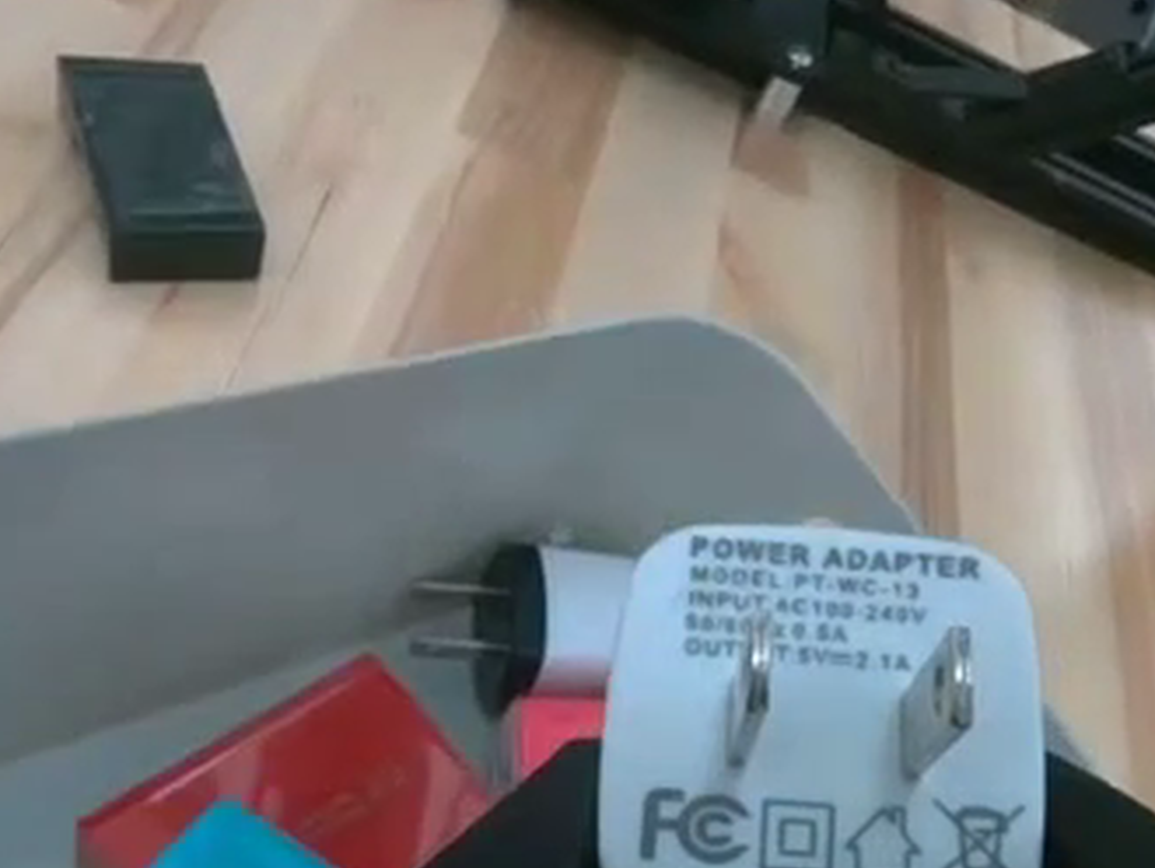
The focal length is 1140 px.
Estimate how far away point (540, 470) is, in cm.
21.9
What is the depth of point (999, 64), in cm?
47.3
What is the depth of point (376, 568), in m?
0.215
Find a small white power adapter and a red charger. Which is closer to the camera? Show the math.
Small white power adapter: at (824, 733), depth ≈ 8.4 cm
Red charger: at (344, 768), depth ≈ 18.9 cm
Compare the depths: 8.4 < 18.9
Closer: small white power adapter
